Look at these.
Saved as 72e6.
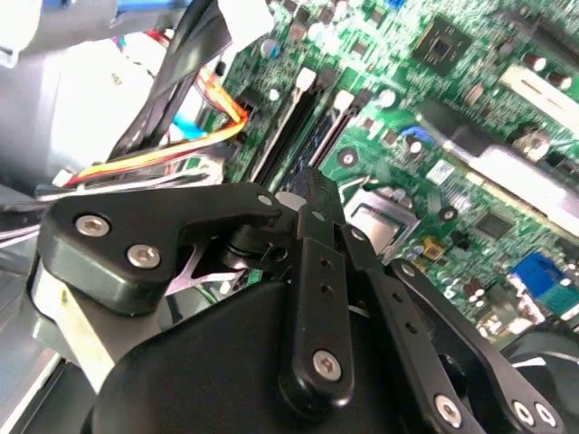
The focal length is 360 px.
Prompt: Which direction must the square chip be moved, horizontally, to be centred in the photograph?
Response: left

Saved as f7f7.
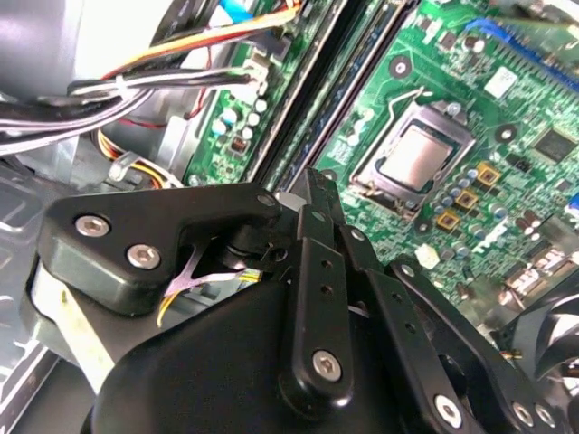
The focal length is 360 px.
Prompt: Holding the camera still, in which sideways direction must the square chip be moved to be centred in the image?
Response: left

